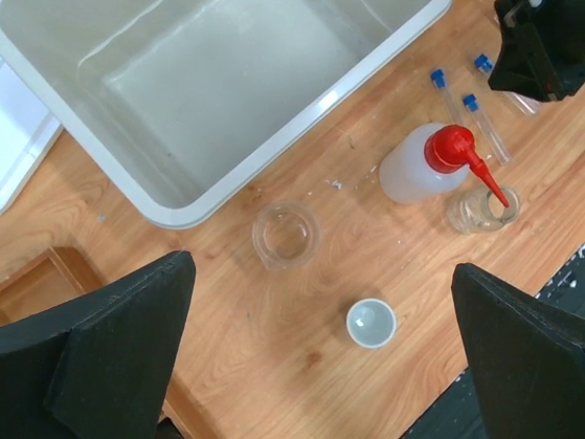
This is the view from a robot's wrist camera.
Determine which of the flask and the bin @ x=185, y=215 is farther from the gripper's fingertips and name it. flask
Seen from the wrist camera, is moving the bin @ x=185, y=215 toward the cup a move to the right or to the left? right
What horizontal direction, left or right, takes the bottle to the bin @ x=185, y=215 in this picture? left
Down or up in the picture: which way must the cup go to end up at the bottle? up
Does a 20 cm forward stroke of the gripper leave the fingertips short of the cup? Answer yes or no. No.
